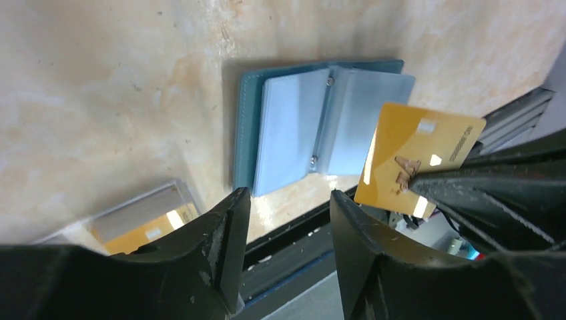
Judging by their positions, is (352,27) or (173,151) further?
(352,27)

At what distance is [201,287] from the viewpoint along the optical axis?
7.0cm

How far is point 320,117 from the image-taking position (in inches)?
8.90

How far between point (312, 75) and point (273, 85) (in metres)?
0.034

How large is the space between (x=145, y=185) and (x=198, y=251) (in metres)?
0.137

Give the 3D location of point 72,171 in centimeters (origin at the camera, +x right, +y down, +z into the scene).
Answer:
(-12.1, 0.7, 16.0)

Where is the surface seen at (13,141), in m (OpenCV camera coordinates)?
(-0.133, -0.009, 0.138)

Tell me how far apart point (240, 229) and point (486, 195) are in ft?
0.469

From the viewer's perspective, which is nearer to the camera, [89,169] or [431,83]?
[89,169]

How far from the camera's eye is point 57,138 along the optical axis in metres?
0.147

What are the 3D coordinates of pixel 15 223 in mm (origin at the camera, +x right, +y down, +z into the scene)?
(-151, 35, 159)

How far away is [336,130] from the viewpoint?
0.234 meters

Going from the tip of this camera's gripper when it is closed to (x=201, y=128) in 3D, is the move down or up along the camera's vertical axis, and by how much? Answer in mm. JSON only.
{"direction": "up", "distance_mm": 40}

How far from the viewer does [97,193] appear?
175mm

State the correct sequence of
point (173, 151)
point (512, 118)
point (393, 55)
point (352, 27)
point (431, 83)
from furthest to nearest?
1. point (512, 118)
2. point (431, 83)
3. point (393, 55)
4. point (352, 27)
5. point (173, 151)

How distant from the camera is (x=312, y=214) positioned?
1.076ft

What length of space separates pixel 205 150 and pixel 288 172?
69 millimetres

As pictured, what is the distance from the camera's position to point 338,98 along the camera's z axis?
219mm

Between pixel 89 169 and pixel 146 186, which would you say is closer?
pixel 89 169

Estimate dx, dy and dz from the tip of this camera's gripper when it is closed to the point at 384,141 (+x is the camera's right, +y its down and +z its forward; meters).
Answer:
(0.058, -0.030, 0.025)

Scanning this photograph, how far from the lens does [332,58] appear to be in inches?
8.46

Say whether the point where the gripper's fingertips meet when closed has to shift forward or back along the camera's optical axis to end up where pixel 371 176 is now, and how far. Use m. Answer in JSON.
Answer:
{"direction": "forward", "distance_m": 0.043}

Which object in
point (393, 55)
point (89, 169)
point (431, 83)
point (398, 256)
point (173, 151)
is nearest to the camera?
point (398, 256)

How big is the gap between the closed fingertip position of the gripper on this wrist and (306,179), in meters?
0.128

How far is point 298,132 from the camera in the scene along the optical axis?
21.5cm

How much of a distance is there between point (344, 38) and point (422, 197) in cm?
12.6

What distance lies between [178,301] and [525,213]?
19.0 cm
